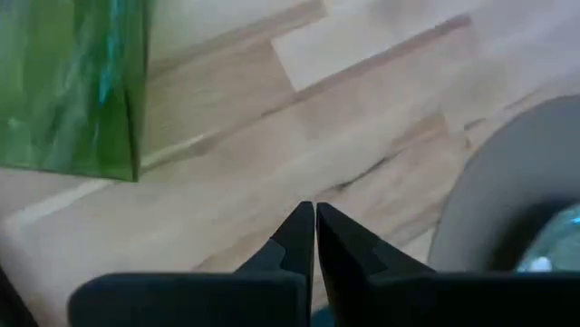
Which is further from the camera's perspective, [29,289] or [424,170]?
[424,170]

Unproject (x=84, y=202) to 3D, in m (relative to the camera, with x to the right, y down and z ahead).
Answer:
(-0.141, 0.024, 0.197)

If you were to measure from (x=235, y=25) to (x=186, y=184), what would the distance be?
122 mm

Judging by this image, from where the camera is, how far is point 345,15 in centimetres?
23.5

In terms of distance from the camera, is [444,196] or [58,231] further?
[444,196]

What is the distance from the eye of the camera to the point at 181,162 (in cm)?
21.0

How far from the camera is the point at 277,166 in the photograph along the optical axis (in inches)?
8.81

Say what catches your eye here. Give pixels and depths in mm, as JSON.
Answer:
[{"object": "green packet", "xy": [73, 82], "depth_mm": 195}]

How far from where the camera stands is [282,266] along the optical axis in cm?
6.1

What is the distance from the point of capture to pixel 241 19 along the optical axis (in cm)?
21.8

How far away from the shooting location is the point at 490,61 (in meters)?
0.26

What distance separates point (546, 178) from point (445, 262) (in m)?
0.13

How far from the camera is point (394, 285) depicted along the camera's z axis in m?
0.05

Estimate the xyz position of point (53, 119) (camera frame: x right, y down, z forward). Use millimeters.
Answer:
(-158, -31, 192)

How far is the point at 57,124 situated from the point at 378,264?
8.75 inches

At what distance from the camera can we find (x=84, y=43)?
0.20 metres

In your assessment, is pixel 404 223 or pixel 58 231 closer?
pixel 58 231

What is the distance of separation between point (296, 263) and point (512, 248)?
11.57 inches
